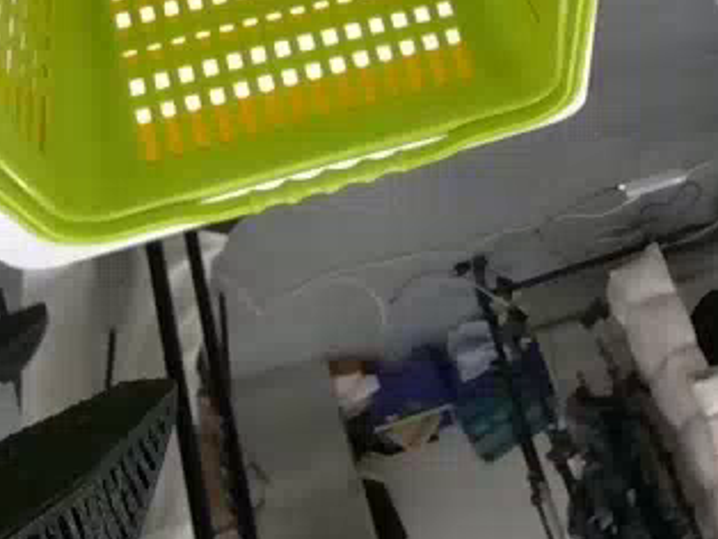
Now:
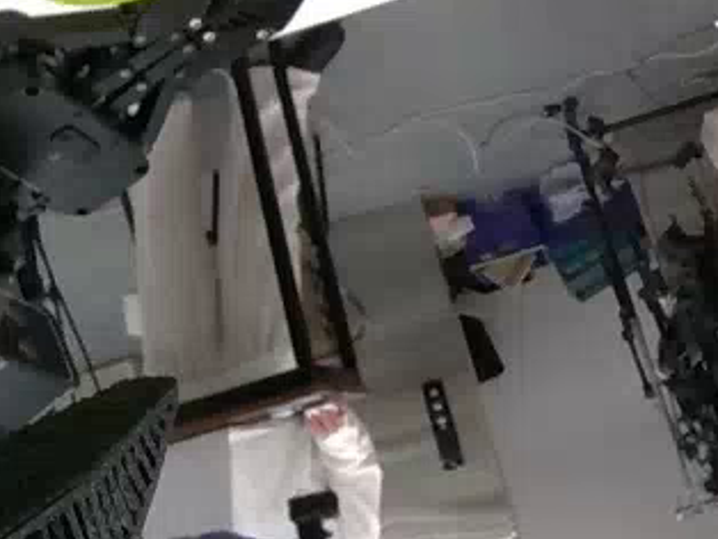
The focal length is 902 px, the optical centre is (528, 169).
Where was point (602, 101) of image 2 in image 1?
[510, 259]
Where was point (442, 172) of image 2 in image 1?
[349, 330]
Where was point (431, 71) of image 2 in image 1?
[342, 232]
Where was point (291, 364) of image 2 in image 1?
out of view
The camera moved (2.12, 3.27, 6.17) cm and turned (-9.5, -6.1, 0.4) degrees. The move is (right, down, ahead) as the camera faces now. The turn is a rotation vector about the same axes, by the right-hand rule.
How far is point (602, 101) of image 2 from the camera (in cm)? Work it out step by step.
Match in image 1: (510, 259)
Lens distortion: small
Without the rotation = (510, 259) rotated by (9.5, 6.1, -0.4) degrees = (606, 109)
Shift in y = 109 - 101 = 8 px, too small to triangulate
Depth ~ 349.3 cm
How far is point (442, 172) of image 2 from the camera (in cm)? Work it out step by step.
Match in image 1: (349, 330)
Lens distortion: small
Without the rotation = (349, 330) rotated by (9.5, 6.1, -0.4) degrees = (450, 178)
Shift in x = 450 - 442 = 8 px, too small to triangulate
Depth ~ 377.9 cm
